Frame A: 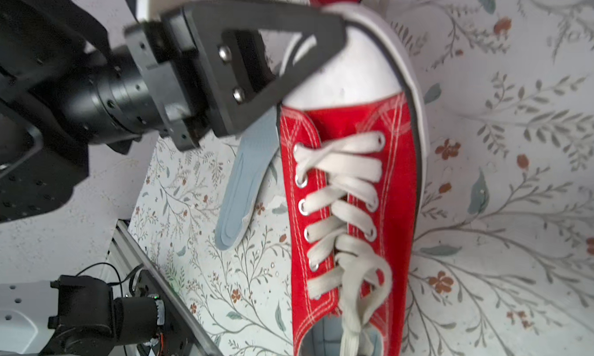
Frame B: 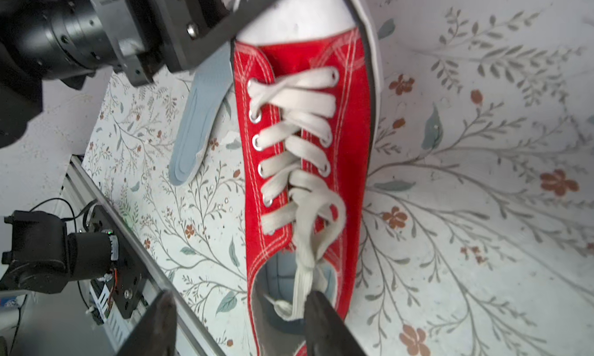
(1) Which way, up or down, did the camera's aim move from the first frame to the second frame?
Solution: down
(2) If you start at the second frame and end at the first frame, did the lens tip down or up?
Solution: up
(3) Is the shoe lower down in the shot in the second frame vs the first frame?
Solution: no
